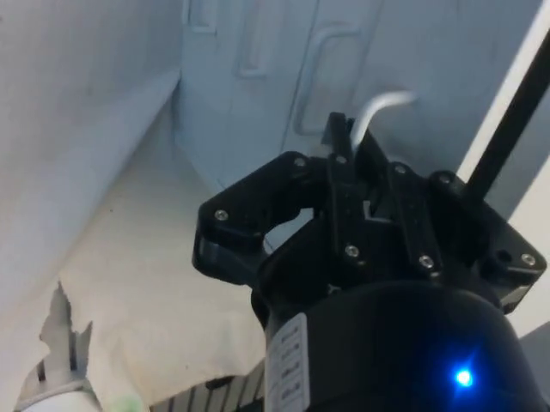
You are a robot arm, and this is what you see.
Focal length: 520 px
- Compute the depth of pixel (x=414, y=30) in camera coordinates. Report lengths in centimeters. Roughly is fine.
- Depth: 25cm.
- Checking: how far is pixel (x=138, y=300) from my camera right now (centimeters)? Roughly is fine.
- The camera is 68cm from pixel (x=138, y=300).
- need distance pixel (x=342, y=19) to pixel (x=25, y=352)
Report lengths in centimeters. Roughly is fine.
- Roughly 53cm.
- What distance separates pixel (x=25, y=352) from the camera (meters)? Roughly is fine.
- Close to 0.61m.
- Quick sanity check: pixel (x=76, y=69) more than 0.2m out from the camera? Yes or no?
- Yes
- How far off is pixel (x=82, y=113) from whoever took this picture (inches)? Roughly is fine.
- It's roughly 18in from the lens.
